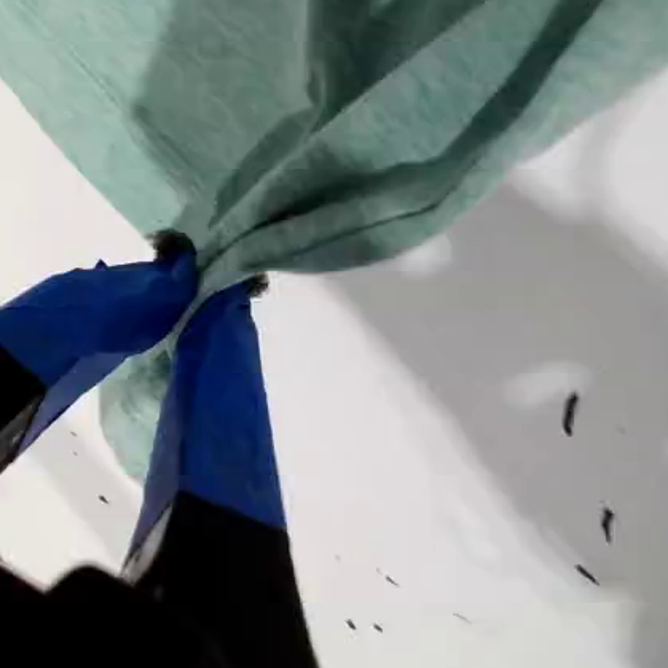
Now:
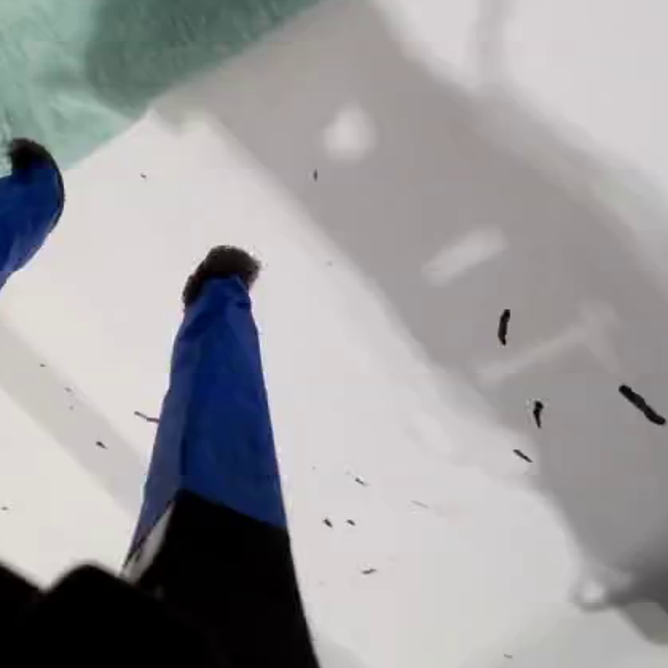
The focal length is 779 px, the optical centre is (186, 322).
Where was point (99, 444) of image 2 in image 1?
[102, 498]
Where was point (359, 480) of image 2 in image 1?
[390, 579]
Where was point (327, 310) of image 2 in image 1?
[367, 380]
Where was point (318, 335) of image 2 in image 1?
[354, 407]
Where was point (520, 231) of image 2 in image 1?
[606, 312]
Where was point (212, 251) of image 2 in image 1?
hidden
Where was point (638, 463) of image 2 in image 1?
out of view
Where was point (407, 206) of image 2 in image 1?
[470, 270]
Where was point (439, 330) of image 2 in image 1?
[497, 418]
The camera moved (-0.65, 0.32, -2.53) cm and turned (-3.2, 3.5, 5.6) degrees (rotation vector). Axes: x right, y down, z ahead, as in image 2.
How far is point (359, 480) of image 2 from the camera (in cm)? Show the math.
Same point in image 1: (390, 579)
Lens distortion: small
Without the rotation = (390, 579) rotated by (3.2, -3.5, -5.6) degrees = (358, 510)
Parallax in y = 510 - 480 = 30 px
Pixels from centre = 510 - 322 = 188 px
Depth = (focal length * move down - pixels from centre * move ahead) / parallax = (779 * 0.32 - 188 * (-2.53)) / 30 = (249.28 - (-475.64)) / 30 = 724.92 / 30 = 24.2 cm
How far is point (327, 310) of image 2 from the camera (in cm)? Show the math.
Same point in image 1: (367, 380)
Lens distortion: small
Without the rotation = (367, 380) rotated by (3.2, -3.5, -5.6) degrees = (320, 321)
Parallax in y = 321 - 310 = 11 px
Pixels from centre = 321 - 322 = -1 px
Depth = (focal length * move down - pixels from centre * move ahead) / parallax = (779 * 0.32 - (-1) * (-2.53)) / 11 = (249.28 - 2.53) / 11 = 246.75 / 11 = 22.4 cm
